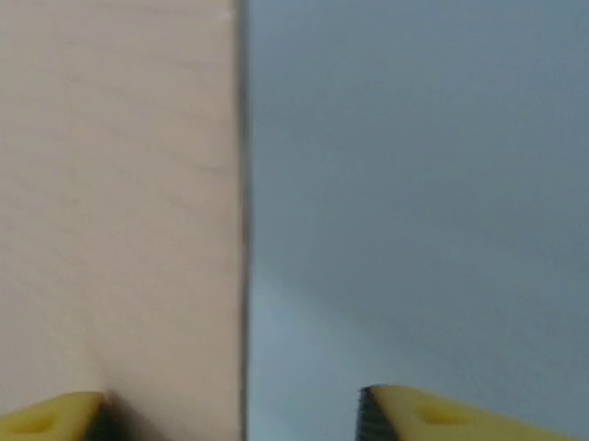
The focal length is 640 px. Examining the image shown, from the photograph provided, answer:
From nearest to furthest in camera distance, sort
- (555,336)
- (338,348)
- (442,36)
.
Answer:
(555,336), (338,348), (442,36)

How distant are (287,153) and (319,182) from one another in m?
0.043

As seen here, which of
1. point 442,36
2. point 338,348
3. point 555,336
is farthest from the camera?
point 442,36

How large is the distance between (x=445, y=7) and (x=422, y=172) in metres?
0.132

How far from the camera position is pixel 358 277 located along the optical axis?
0.360 metres

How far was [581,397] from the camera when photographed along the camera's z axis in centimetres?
27.2

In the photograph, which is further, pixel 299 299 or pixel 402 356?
pixel 299 299

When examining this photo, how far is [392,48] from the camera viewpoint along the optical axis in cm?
44.0

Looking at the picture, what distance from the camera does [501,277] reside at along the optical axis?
0.316 m

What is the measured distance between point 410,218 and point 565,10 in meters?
0.151

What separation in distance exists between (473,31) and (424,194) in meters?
0.119

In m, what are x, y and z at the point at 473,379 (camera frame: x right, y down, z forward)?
(0.079, 0.071, 0.299)

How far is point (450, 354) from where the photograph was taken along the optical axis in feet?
1.018

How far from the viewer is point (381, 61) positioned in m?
0.439

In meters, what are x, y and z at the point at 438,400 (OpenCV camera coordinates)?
(0.019, 0.024, 0.088)

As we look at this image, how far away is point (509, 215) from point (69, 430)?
28.7cm

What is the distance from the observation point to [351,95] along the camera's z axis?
1.436ft

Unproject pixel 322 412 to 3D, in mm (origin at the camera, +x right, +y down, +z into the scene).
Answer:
(13, 96, 331)

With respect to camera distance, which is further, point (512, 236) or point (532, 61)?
point (532, 61)

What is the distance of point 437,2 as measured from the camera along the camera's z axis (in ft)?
1.434

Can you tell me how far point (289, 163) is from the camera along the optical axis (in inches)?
17.24

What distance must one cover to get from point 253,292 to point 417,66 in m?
0.179

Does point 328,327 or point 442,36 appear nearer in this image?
point 328,327
